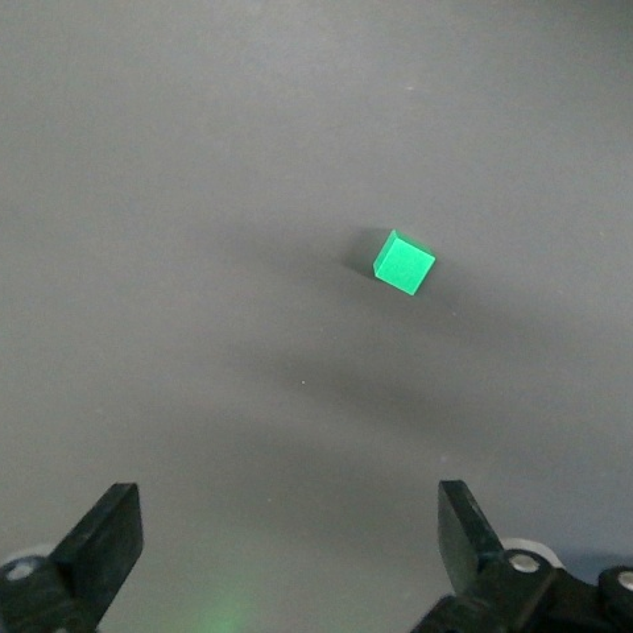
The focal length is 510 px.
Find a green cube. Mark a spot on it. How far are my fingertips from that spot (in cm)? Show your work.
Where the fingertips would meet: pixel (291, 515), depth: about 16.4 cm
Green cube: pixel (405, 260), depth: about 41.1 cm
Ahead = object depth - fingertip depth = 41.1 - 16.4 = 24.7 cm
Right of the fingertips: about 7.6 cm
Down from the fingertips: about -11.2 cm
Total distance = sqrt(ahead^2 + right^2 + down^2) = sqrt(24.7^2 + 7.6^2 + (-11.2)^2) = 28.2 cm
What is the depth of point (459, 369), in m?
0.475
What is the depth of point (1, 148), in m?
0.427
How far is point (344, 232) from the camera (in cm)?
44.0
